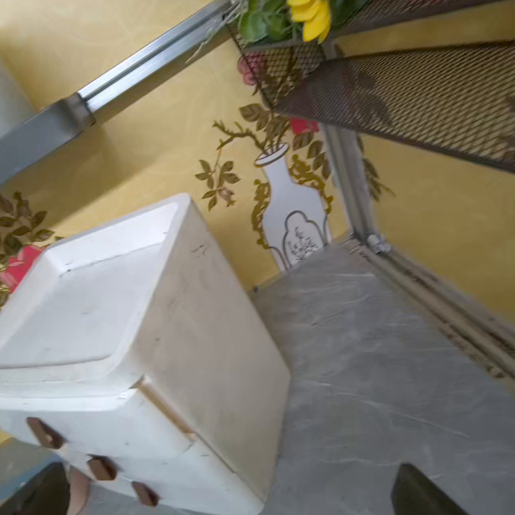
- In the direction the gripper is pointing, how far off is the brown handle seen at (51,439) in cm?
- 16.0 centimeters
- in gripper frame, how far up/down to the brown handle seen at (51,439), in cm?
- down by 17.3 centimeters
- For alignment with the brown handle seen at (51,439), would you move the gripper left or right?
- left
